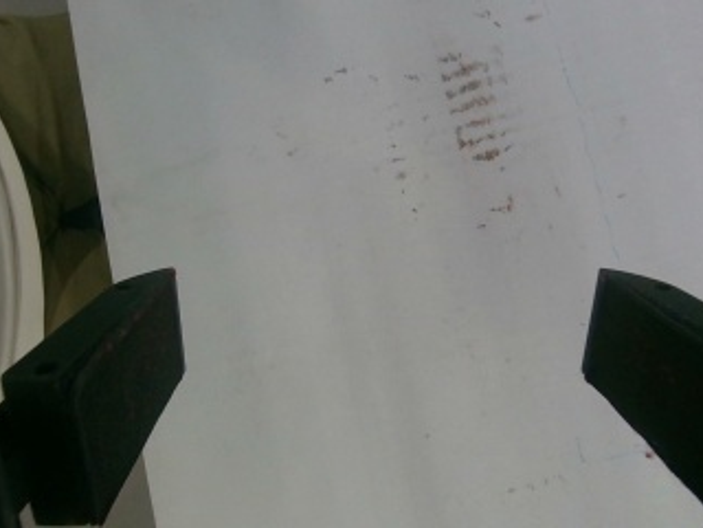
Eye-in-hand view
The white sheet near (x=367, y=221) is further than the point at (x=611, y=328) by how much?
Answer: 20 cm.
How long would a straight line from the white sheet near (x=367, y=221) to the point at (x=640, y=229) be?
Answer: 17 cm.
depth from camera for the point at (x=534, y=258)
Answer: 29 cm.
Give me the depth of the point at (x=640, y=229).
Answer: 29 cm.
